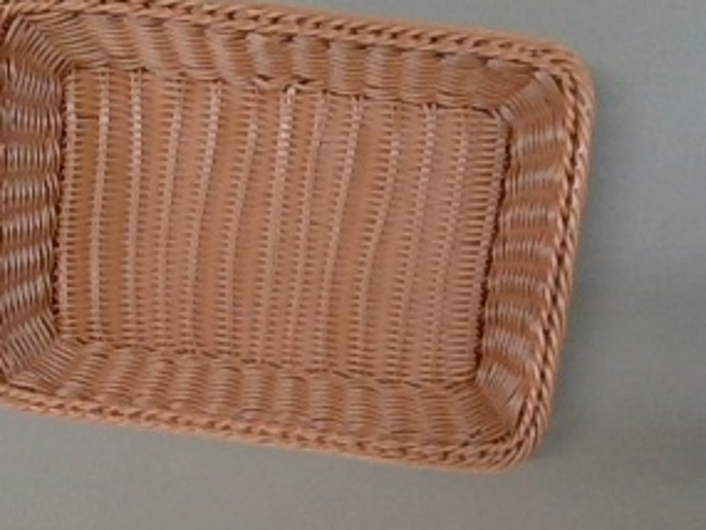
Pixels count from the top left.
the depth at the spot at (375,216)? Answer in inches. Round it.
24
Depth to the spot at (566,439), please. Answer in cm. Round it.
62
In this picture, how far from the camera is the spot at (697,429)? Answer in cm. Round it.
62
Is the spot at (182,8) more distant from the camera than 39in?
no
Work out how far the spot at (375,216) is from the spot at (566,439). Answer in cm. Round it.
19
